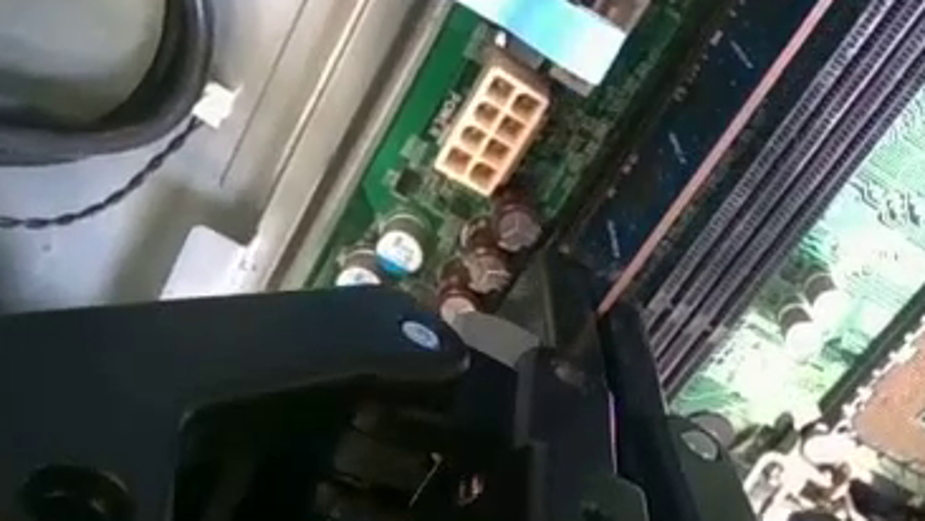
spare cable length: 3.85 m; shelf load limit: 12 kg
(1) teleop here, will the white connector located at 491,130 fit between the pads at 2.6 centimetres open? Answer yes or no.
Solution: Yes.
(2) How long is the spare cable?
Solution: The spare cable is 3.85 m long.
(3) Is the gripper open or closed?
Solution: It looks closed, but it's hard to tell.
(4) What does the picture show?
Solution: A close-up of the inside of a computer, with green circuit boards, capacitors, a pale eight-hole connector and long dark slots, partly blocked by a black gripper.
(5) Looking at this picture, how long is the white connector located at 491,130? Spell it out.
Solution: Two centimetres.
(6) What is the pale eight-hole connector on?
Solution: A green circuit board.
